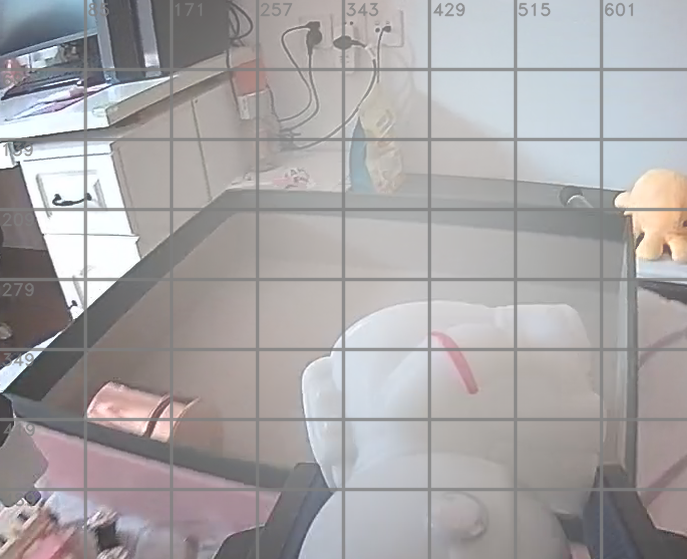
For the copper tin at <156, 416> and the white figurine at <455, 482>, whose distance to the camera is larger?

The copper tin

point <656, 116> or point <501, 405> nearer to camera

Point <501, 405>

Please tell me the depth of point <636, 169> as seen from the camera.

1242 millimetres

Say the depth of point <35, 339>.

1783 millimetres

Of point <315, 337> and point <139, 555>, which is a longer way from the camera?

Point <315, 337>

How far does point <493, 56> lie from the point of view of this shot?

1253 millimetres

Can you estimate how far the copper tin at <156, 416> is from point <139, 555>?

60 millimetres

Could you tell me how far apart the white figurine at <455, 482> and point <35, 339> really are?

1975 millimetres

